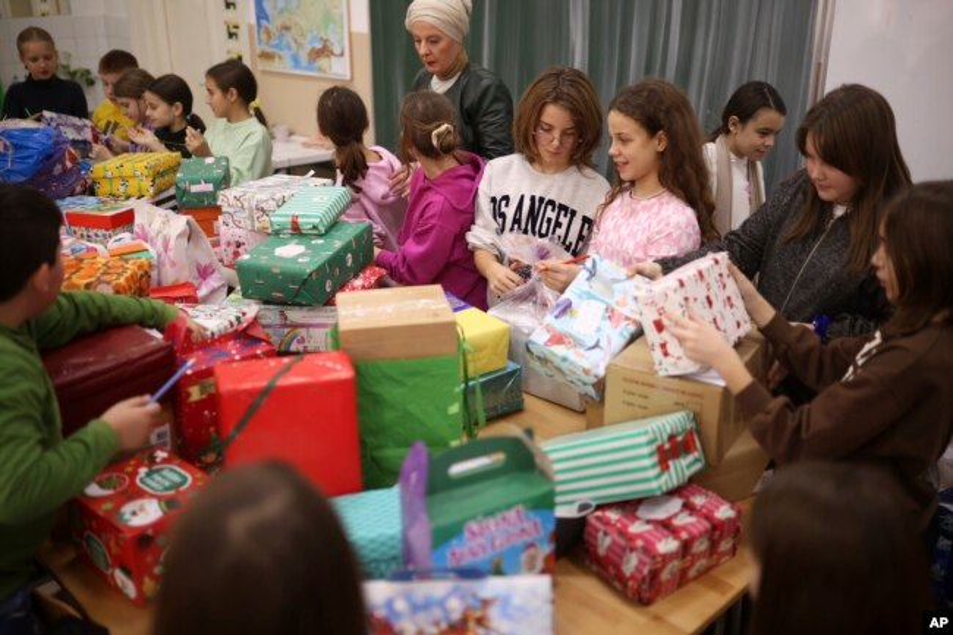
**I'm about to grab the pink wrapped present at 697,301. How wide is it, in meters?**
Roughly 0.20 m.

